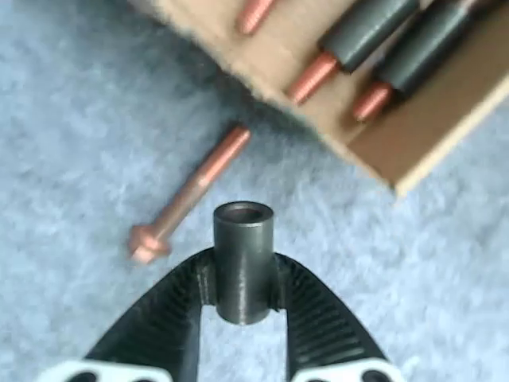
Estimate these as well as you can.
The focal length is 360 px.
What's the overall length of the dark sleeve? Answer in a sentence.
Taking its longest dimension, the dark sleeve measures about 3.9 cm.
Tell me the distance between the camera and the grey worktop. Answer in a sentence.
Measured from the camera, the grey worktop is 14.9 cm away.
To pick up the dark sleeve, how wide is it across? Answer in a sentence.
To fit around the dark sleeve, the fingers should spread 1.9 cm.
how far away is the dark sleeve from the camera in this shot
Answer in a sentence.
Relative to the camera, the dark sleeve sits at a depth of 10.4 cm.
